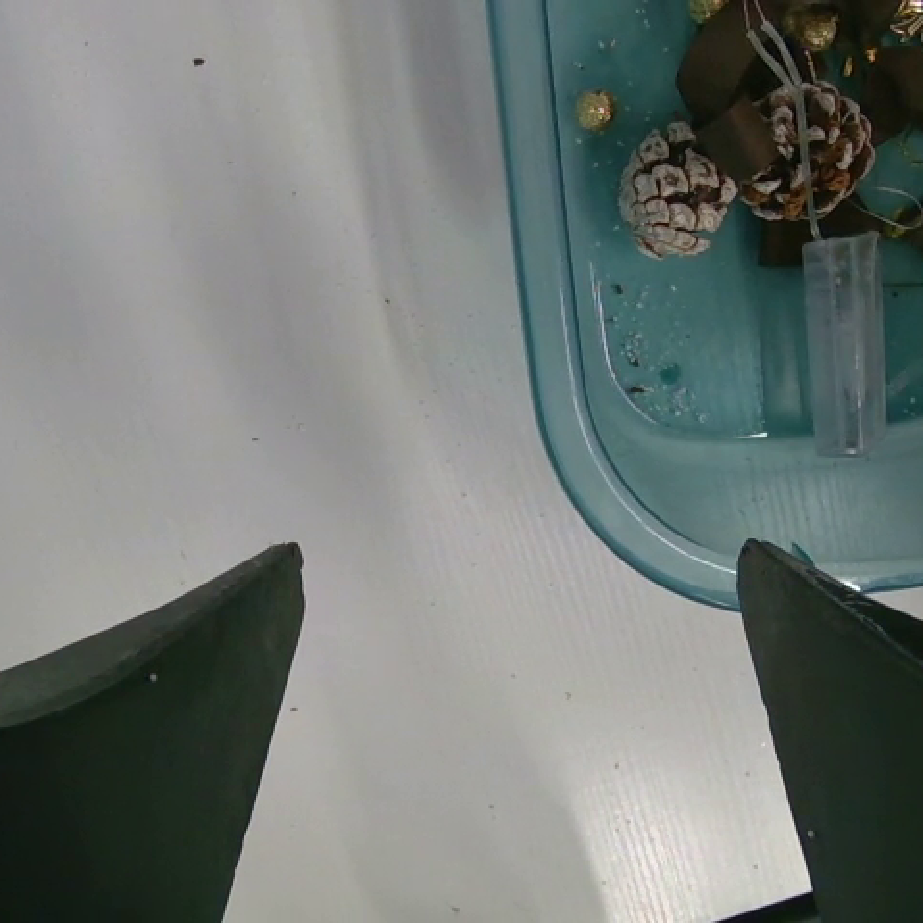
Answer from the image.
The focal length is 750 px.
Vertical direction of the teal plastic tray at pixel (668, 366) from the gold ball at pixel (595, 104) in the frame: down
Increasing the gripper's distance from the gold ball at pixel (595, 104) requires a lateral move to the left.
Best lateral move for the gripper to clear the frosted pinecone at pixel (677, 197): left.
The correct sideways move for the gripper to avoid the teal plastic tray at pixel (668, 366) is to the left.
